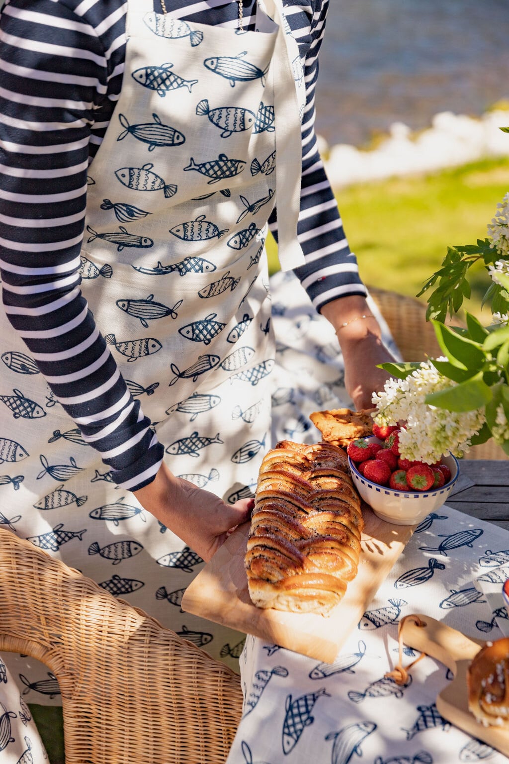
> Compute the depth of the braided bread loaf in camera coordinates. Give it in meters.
approximately 1.47 m
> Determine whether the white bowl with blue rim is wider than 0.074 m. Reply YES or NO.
YES
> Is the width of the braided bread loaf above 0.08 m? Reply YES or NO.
YES
